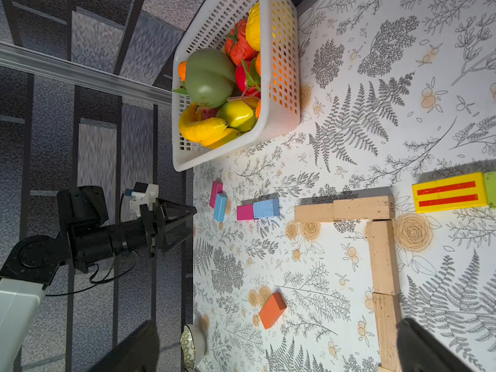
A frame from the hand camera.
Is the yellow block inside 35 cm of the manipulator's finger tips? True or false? true
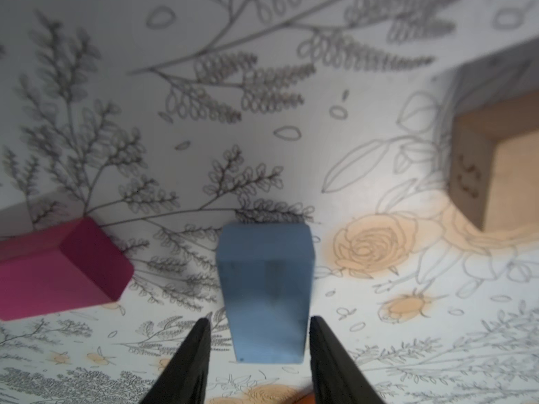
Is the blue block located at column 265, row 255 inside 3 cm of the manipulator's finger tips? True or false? false
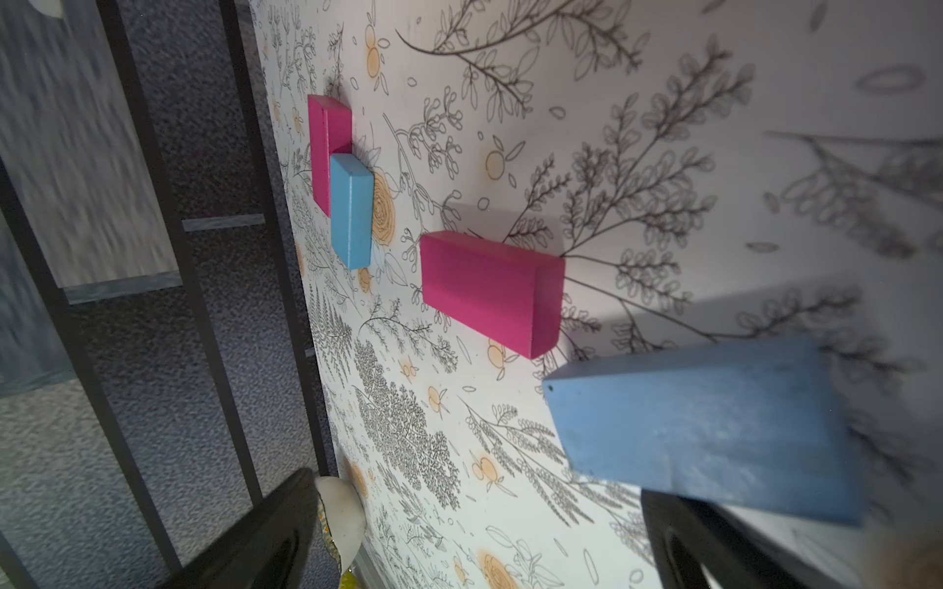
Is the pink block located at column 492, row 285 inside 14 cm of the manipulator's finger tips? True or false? true
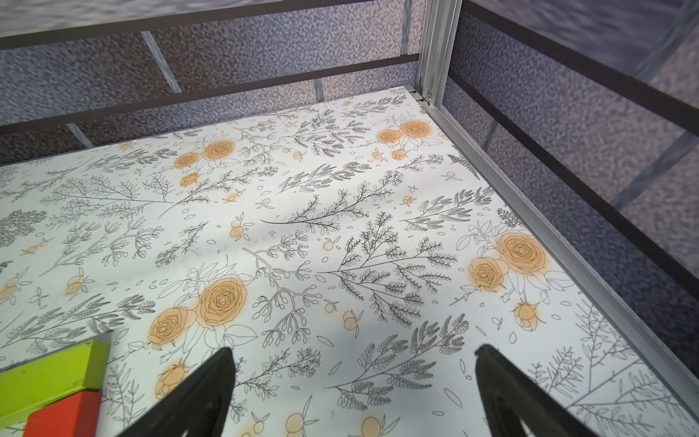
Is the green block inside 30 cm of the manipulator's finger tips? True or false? true
